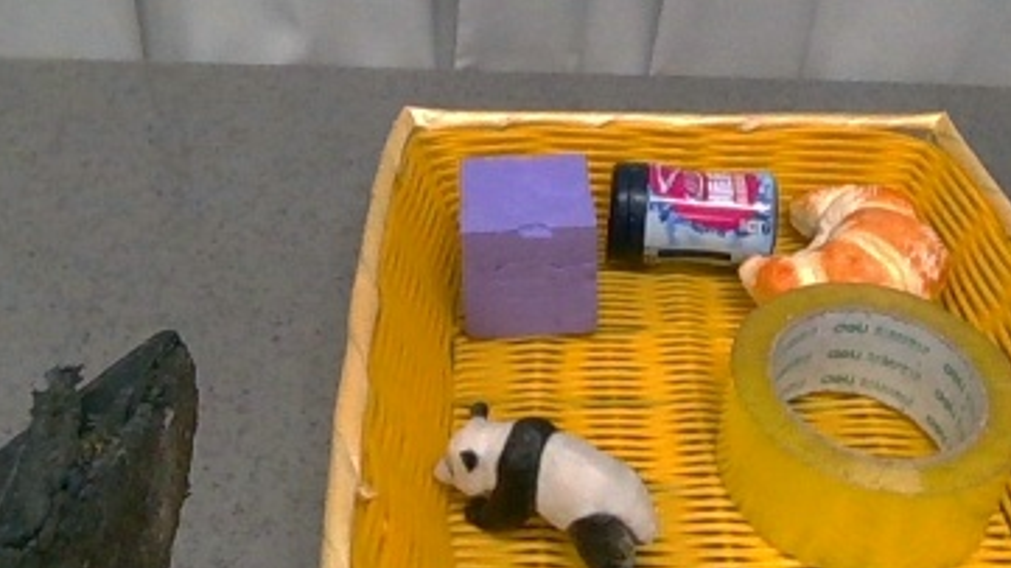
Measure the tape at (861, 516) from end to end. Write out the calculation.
Real size ≈ 9.9 cm
Edges: (730, 388), (1007, 480)
Size in the image = √((1007 − 730)² + (480 − 388)²) = 292 px
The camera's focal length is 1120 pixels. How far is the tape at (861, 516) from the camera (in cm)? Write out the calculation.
Depth = focal length × real size / size in the image = 1120 × 9.9 / 292 = 38.0 cm
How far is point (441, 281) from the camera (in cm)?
51.0
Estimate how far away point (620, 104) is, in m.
0.69
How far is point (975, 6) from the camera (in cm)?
71.5
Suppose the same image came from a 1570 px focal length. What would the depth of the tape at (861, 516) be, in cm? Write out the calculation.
Depth = focal length × real size / size in the image = 1570 × 9.9 / 292 = 53.2 cm
